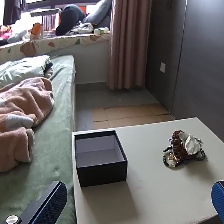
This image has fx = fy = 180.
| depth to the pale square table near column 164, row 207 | 0.289 metres |
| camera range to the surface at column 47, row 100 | 0.650 metres |
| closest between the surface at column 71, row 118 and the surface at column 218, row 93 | the surface at column 71, row 118 |
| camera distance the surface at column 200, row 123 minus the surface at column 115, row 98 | -1.275 metres |
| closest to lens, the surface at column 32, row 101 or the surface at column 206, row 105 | the surface at column 32, row 101 |
